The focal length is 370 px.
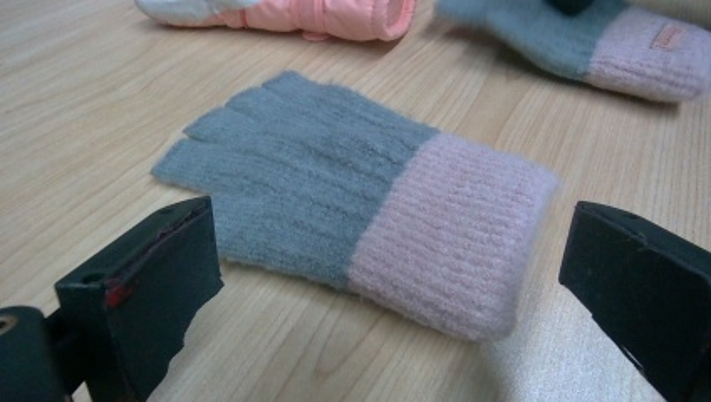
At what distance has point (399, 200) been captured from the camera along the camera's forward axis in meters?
0.135

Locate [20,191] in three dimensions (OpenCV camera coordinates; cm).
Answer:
(-15.0, -0.4, 16.1)

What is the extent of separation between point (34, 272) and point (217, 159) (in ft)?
0.257

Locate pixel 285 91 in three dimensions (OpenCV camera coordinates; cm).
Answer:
(-3.7, -5.8, 19.2)

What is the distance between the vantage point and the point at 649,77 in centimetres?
18.8

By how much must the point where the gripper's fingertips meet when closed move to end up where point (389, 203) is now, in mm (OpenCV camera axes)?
(3, -7, 22)

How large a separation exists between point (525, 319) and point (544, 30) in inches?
6.91

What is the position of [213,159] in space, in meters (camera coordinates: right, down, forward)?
(-0.062, -0.018, 0.160)

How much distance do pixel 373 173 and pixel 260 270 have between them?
57 millimetres

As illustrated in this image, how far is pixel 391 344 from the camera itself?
116mm

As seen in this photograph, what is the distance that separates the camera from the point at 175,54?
23.8 cm

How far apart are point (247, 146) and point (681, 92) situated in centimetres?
21.9

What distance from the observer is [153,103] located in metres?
0.203

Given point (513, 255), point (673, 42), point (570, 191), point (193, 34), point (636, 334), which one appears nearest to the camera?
point (636, 334)

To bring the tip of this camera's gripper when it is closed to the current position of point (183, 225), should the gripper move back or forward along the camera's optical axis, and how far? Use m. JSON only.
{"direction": "back", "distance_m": 0.042}

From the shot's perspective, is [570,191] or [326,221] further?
[570,191]

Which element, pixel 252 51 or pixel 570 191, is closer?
pixel 570 191

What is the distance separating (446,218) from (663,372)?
70mm

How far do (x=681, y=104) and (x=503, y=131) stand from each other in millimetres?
102

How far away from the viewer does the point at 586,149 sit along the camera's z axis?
0.172m

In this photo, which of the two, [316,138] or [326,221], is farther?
[316,138]

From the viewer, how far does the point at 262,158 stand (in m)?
0.157

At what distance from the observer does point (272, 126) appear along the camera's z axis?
0.564 ft

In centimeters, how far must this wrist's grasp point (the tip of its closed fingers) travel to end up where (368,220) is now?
1.9

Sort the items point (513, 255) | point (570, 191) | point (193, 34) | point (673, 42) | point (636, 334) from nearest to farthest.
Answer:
point (636, 334), point (513, 255), point (570, 191), point (673, 42), point (193, 34)

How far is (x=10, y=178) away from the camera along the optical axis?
16.7cm

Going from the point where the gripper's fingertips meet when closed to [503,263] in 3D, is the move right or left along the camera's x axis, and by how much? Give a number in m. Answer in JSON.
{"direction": "right", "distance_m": 0.038}
